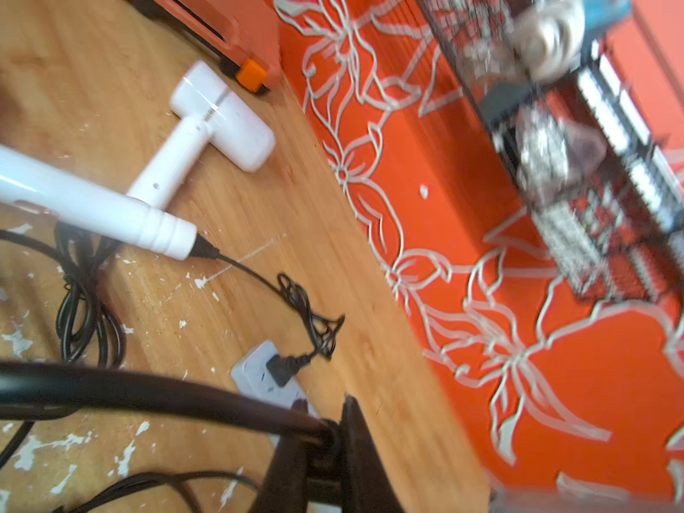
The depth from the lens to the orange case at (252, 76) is 17.7 inches.
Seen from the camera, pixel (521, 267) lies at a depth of 20.9 inches.
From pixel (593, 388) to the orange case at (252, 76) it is 29.7 inches.
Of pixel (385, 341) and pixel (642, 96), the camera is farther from pixel (385, 341).
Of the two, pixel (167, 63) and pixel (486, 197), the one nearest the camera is pixel (167, 63).
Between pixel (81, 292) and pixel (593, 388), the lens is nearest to pixel (81, 292).
